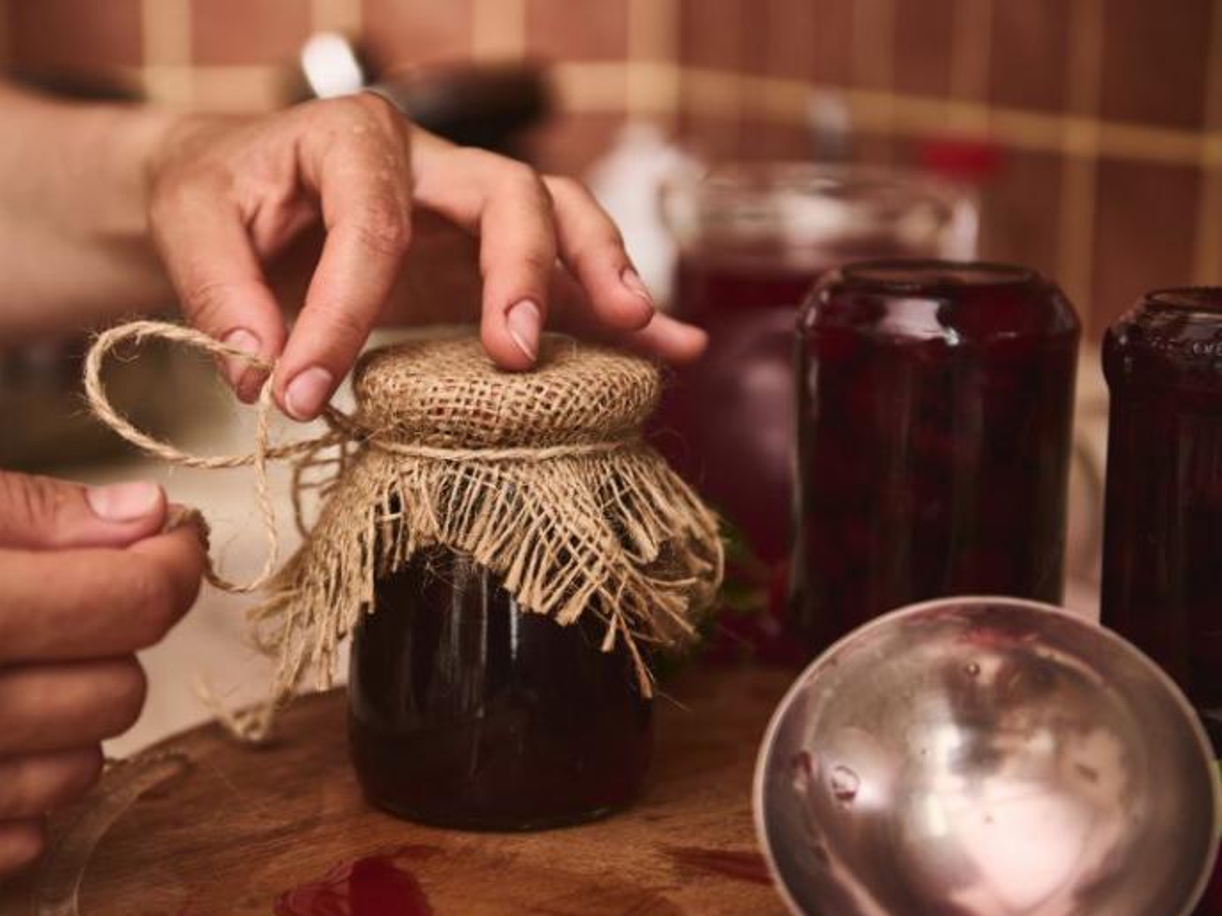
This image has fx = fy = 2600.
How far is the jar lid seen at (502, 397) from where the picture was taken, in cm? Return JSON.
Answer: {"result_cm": 59.4}
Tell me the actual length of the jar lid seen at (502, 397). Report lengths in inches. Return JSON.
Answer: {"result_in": 2.8}
